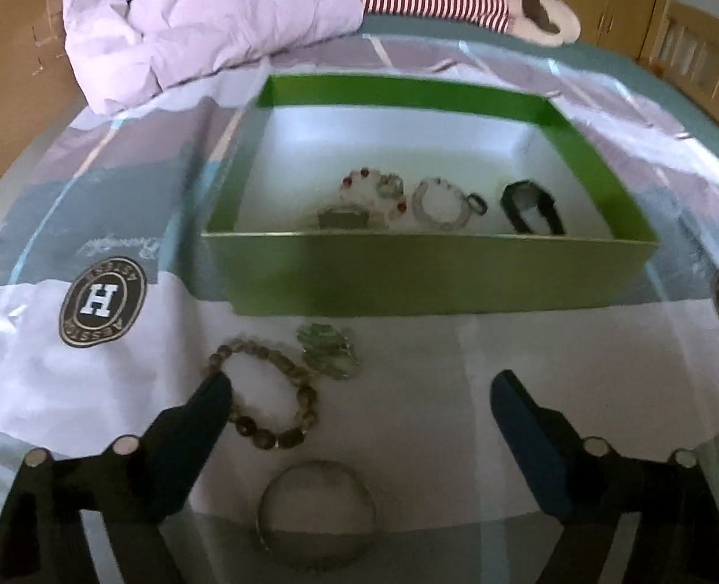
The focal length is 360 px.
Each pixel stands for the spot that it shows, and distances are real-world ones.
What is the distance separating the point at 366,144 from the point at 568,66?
0.713m

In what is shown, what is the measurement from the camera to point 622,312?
8.80 inches

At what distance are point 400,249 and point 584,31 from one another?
158.9 cm

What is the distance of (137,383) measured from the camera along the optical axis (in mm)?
175

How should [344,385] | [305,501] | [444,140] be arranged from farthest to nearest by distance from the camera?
1. [444,140]
2. [344,385]
3. [305,501]

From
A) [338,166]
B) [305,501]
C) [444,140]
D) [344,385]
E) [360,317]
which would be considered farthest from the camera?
[444,140]

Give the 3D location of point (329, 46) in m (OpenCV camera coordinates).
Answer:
(-0.054, -0.432, 0.520)

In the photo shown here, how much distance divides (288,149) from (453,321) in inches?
8.54

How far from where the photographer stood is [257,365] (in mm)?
192

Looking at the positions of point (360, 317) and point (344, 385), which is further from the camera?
point (360, 317)

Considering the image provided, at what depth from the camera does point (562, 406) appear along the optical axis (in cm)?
18.3

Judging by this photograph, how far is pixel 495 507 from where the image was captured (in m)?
0.150

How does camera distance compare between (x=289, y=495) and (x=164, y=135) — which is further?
(x=164, y=135)

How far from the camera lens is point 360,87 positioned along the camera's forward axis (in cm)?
28.2

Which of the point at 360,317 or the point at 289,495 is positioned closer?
the point at 289,495

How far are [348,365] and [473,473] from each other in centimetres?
9.2

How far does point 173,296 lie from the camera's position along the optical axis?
201 mm

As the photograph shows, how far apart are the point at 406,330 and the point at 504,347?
63 millimetres

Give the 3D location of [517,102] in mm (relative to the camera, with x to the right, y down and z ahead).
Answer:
(157, -186, 291)

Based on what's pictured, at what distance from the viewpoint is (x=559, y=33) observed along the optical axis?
0.702 m

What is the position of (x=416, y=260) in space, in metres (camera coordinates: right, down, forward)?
(0.028, -0.015, 0.173)

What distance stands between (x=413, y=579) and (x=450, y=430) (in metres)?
0.083

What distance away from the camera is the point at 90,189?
0.280 meters
